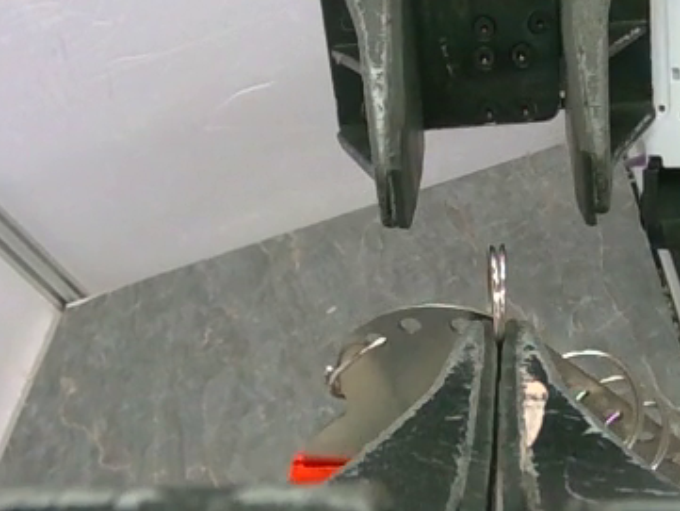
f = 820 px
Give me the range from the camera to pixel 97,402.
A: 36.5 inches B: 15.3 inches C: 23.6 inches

A

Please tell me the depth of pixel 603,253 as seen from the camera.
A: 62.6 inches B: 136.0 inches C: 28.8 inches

C

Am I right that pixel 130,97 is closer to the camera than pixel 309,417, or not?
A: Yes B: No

B

